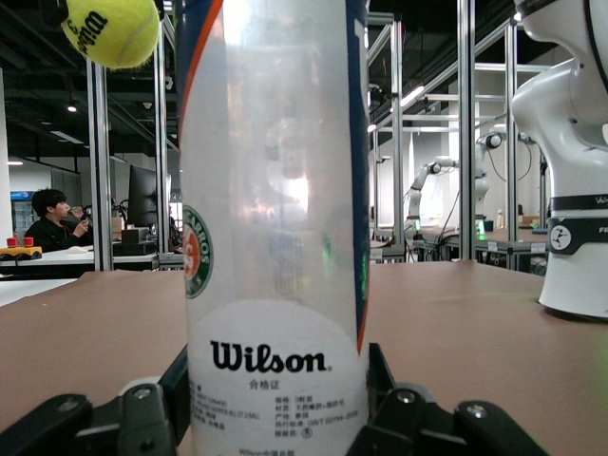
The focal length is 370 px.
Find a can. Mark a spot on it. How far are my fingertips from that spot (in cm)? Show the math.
Where the fingertips would meet: at (283, 371), depth ~ 16.4 cm
Can: at (276, 190), depth ~ 10.7 cm
Ahead = object depth - fingertip depth = 10.7 - 16.4 = -5.7 cm
Right of the fingertips ~ 0.2 cm
Down from the fingertips ~ -7.4 cm
Total distance = sqrt(ahead**2 + right**2 + down**2) = sqrt((-5.7)**2 + 0.2**2 + (-7.4)**2) = 9.3 cm
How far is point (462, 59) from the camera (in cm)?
123.3
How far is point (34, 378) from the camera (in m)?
0.375
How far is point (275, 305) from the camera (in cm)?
10.8
